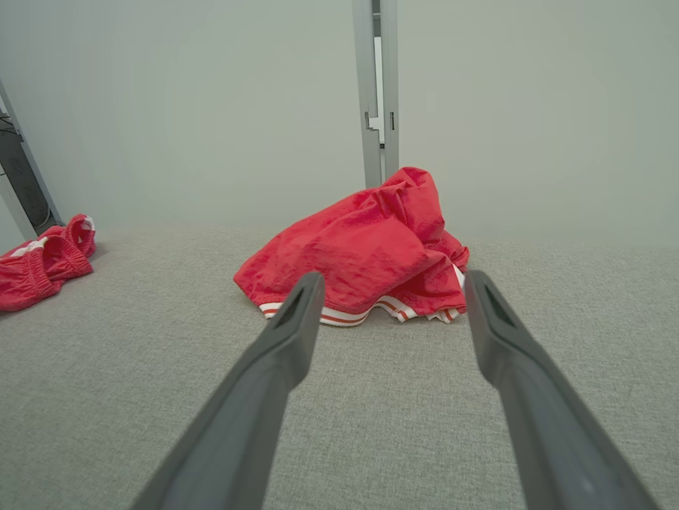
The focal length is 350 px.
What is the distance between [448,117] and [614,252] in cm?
42.1

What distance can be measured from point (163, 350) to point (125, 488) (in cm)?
11.5

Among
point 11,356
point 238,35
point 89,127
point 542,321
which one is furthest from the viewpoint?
point 89,127

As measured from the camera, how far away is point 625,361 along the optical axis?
0.801 feet

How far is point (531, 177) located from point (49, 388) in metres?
0.792

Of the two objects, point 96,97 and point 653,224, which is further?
point 96,97

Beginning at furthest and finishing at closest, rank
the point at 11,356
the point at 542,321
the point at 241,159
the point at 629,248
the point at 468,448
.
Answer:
1. the point at 241,159
2. the point at 629,248
3. the point at 11,356
4. the point at 542,321
5. the point at 468,448

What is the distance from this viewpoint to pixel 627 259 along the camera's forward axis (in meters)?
0.381

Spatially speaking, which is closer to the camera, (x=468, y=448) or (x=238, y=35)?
(x=468, y=448)

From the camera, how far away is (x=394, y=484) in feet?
0.653

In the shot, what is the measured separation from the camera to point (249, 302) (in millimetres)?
367

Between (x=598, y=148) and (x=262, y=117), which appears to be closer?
(x=598, y=148)

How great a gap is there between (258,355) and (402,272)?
21.6 centimetres

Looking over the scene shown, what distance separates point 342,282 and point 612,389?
219 mm

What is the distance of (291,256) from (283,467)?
0.175m

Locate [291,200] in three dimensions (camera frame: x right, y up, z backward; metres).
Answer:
(-0.116, 0.134, -0.891)

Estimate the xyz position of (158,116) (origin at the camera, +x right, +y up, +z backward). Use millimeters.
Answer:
(-440, 338, -898)

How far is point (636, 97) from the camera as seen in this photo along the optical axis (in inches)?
22.36

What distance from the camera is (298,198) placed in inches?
34.71

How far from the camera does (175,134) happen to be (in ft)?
2.976

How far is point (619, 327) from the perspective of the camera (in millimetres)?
277

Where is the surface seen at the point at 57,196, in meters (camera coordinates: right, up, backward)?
(-0.847, 0.176, -1.131)

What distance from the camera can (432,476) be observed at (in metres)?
0.199
